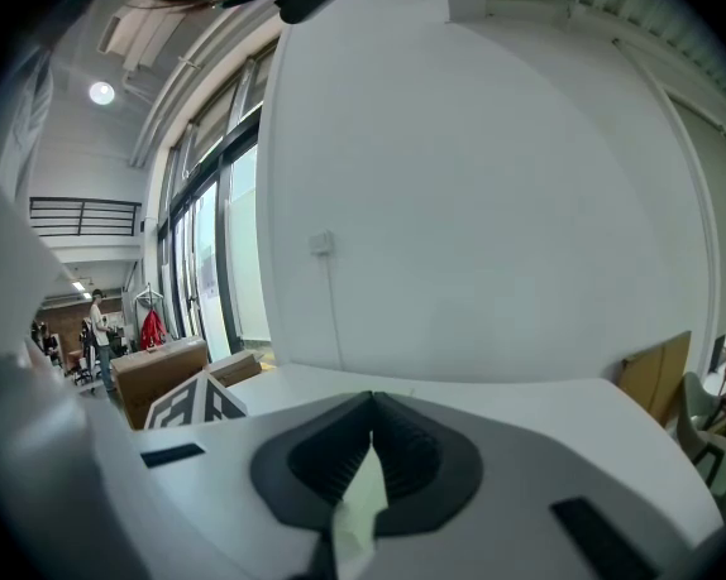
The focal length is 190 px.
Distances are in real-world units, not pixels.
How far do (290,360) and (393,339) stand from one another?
52.5 cm

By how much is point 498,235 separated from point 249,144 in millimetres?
2098

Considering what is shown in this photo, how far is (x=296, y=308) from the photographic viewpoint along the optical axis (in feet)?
2.65

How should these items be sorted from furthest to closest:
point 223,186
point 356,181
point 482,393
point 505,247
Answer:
point 223,186 > point 356,181 > point 505,247 > point 482,393

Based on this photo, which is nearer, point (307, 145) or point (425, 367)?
point (425, 367)

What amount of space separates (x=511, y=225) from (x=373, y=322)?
1.803 feet

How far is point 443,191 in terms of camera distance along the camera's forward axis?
540mm

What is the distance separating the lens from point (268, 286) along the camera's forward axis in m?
0.84

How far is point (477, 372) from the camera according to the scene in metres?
0.52

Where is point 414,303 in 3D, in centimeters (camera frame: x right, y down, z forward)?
(16.6, 4.5, 60.0)

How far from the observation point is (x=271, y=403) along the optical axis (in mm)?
500

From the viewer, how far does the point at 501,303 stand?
19.21 inches

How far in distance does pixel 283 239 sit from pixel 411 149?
62.9 centimetres

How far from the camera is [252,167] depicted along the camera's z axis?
141.8 cm

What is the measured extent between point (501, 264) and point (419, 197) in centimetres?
33.2

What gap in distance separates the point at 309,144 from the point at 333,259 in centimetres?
55.8

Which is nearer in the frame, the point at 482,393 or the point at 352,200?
the point at 482,393

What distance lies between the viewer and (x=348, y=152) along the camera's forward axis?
66.5cm

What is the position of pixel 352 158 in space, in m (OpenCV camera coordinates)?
(-0.047, -0.508, 0.660)

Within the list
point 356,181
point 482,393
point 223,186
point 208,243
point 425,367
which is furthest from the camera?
point 208,243

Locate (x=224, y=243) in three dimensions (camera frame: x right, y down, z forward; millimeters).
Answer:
(-1267, -434, 1532)

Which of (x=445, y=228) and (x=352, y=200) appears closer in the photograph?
(x=445, y=228)

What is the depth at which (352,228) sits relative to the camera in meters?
0.68
